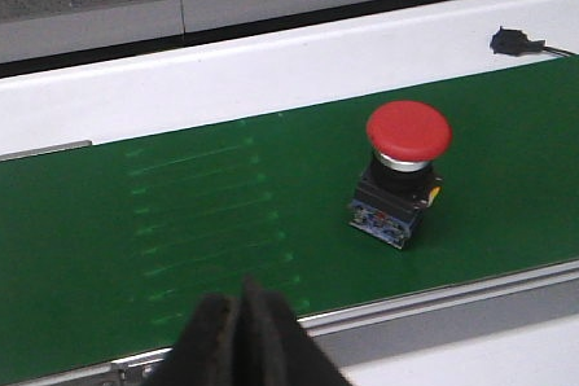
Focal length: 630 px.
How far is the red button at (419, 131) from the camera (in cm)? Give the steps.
Real size ~ 3.7 cm
Edge pixels: (367, 131), (451, 131)
Size in pixels = 451 - 367 = 84 px
Depth = focal length * real size / size in pixels = 630 * 3.7 / 84 = 27.8 cm
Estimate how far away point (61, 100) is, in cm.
53.0
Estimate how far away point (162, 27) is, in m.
0.557
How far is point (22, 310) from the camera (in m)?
0.330
